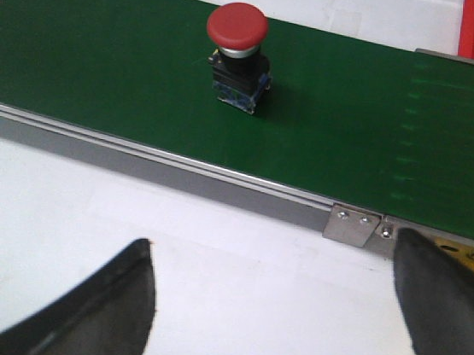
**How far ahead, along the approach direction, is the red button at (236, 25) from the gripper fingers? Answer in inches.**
7 in.

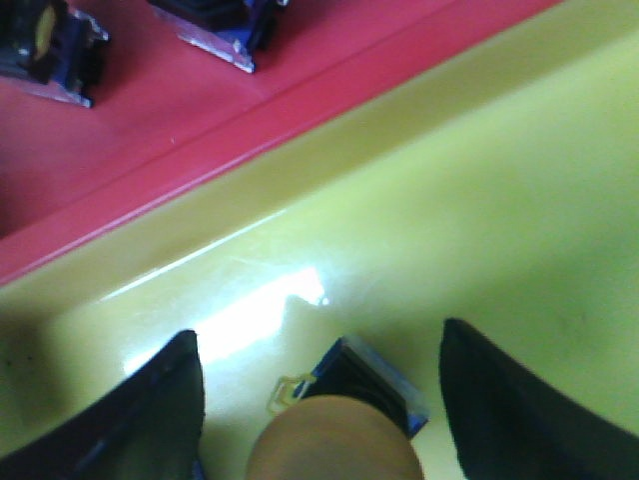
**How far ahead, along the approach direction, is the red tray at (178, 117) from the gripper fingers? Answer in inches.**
4 in.

